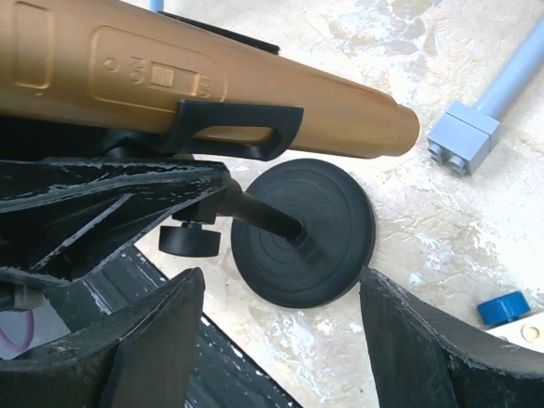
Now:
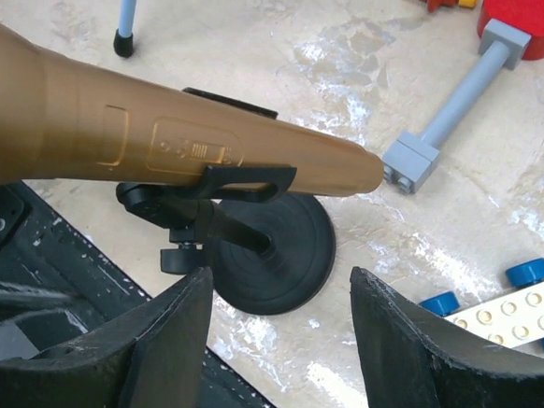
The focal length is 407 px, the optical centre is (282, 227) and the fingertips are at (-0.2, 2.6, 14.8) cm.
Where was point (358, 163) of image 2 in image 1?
[385, 116]
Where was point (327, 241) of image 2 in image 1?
[365, 228]
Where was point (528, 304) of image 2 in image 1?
out of view
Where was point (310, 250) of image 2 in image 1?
[346, 238]
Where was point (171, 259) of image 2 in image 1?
[173, 238]
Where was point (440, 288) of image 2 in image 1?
[505, 287]
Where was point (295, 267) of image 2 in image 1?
[329, 256]
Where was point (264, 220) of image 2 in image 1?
[295, 204]
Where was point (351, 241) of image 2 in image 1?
[397, 233]
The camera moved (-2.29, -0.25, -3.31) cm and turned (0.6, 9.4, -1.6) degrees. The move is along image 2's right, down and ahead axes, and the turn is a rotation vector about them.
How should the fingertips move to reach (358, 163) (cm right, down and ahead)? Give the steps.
Match in image 1: (385, 116)
Lens distortion: small
Without the rotation = (385, 116) rotated by (-0.6, -9.4, 1.6) degrees = (319, 125)
Disparity in x = 319 − 358 = -39 px
Pixels from centre = 319 − 282 = 37 px
Depth = (focal length × move right − pixels from centre × move ahead) / disparity = (407 × (-2.29) − 37 × (-3.31)) / (-39) = (-932.03 − (-122.47)) / (-39) = -809.56 / (-39) = 20.8 cm
Right of the camera = (x − centre x) × depth / focal length = (358 − 282) × 20.8 / 407 = 3.9 cm
Down from the camera = (y − centre y) × depth / focal length = (163 − 227) × 20.8 / 407 = -3.3 cm
From the fingertips = (right, down, depth) − fingertips = (3.9, -3.3, 20.8) − (-0.2, 2.6, 14.8) = (4.1, -5.9, 6.0) cm
Between the fingers? no
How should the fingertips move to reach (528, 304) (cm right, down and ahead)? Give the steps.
Match in image 1: out of view, so can't triangulate
Estimated depth ≈ 25.9 cm
Right of the camera ≈ 15.8 cm
Down from the camera ≈ 5.0 cm
From the fingertips = (right, down, depth) − fingertips = (15.8, 5.0, 25.9) − (-0.2, 2.6, 14.8) = (16.0, 2.4, 11.1) cm
Between the fingers? no
